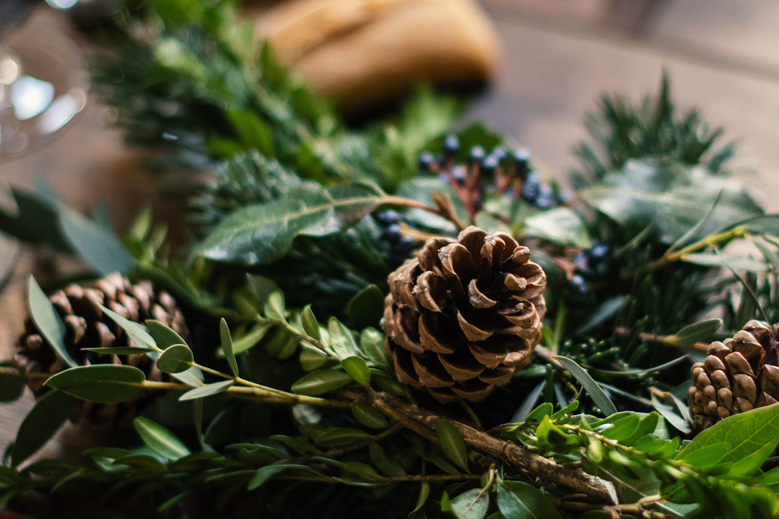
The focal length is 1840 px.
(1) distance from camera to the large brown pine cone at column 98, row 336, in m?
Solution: About 0.526 m.
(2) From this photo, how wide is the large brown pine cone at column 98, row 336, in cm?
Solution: Close to 4.8 cm.
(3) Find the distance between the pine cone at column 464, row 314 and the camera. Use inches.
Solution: Maybe 19.1 in.
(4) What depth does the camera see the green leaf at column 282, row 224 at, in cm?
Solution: Around 52.3 cm.
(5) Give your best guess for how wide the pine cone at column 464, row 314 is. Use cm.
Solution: 4.7 cm
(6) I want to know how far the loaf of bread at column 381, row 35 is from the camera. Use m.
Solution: 0.668 m from the camera.
